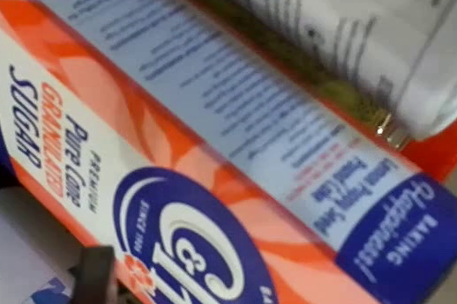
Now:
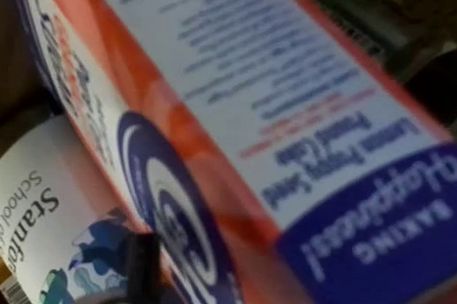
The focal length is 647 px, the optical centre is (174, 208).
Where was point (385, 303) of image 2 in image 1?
moved
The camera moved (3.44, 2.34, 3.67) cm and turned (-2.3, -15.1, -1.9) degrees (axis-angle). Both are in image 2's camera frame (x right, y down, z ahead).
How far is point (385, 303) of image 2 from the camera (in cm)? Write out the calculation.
Same point in image 1: it moved, so can't triangulate
Estimated depth ≈ 10.0 cm
